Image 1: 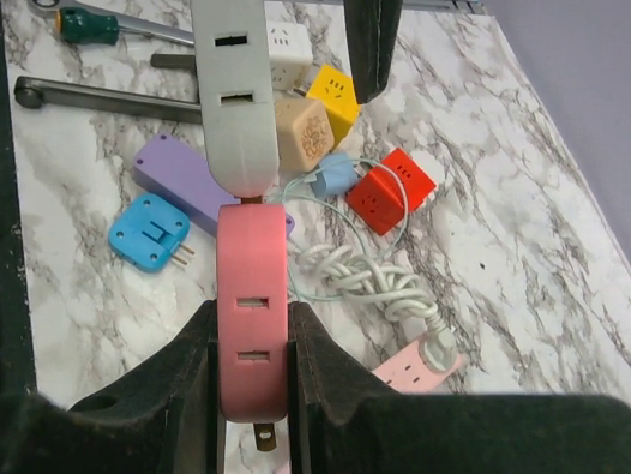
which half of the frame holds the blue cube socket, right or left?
left
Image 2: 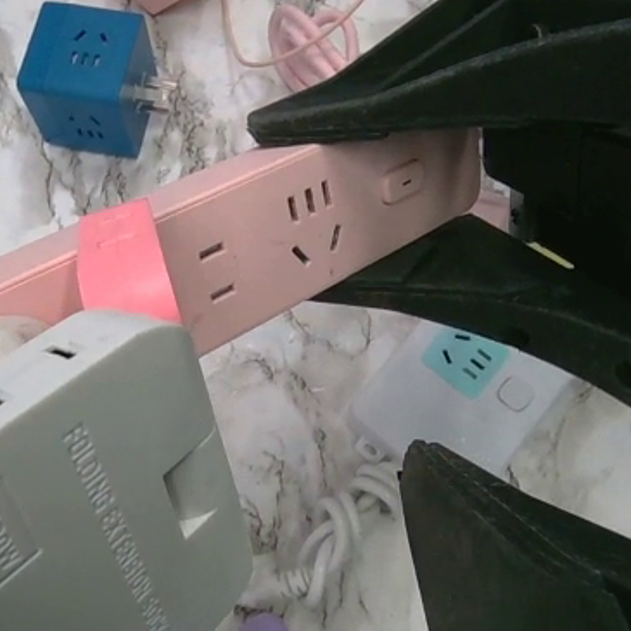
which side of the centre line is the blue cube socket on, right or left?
left
